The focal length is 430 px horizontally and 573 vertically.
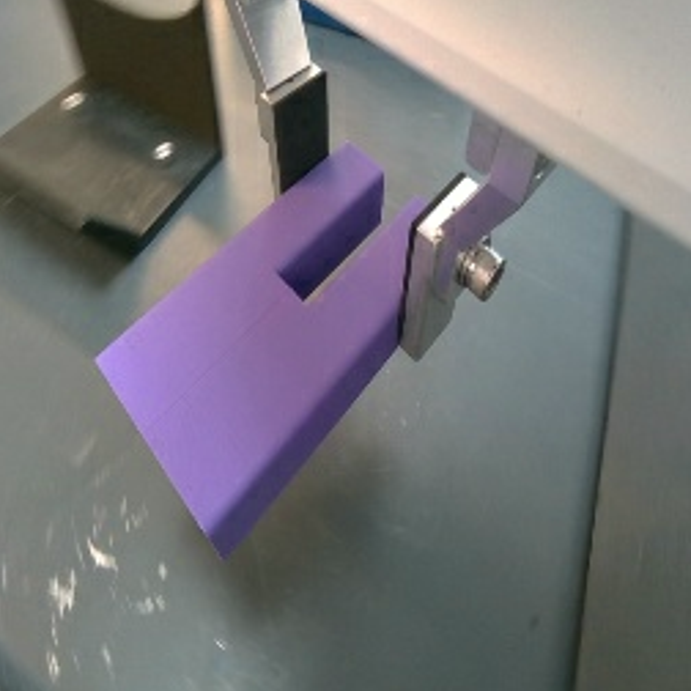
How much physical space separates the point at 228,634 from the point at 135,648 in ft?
0.110

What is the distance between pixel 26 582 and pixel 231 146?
0.216 m

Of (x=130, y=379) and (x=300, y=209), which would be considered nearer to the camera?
(x=130, y=379)

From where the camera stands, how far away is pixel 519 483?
0.195m

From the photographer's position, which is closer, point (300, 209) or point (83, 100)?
point (300, 209)

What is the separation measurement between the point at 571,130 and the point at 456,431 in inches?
6.06

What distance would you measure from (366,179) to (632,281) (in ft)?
0.590

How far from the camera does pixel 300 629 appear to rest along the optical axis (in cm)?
16.1

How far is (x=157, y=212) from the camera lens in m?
0.243

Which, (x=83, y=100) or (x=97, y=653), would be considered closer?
(x=97, y=653)

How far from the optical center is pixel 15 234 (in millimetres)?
237

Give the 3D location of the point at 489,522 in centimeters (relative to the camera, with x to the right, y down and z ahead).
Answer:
(6.3, 5.8, 18.6)

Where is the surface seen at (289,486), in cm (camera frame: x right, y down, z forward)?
(-2.4, 4.6, 18.6)

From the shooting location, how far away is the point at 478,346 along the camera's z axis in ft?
0.750

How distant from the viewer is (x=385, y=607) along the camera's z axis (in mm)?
167

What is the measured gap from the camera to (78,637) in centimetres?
15.4

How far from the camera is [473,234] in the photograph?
11.2 cm

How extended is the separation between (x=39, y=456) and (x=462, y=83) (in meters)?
0.200

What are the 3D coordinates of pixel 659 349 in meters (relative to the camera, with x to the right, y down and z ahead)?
(0.152, 0.001, 0.208)

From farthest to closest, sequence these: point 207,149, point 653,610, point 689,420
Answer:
point 207,149 → point 689,420 → point 653,610

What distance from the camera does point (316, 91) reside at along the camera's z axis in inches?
5.72

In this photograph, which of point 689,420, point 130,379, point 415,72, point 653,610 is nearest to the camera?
point 130,379
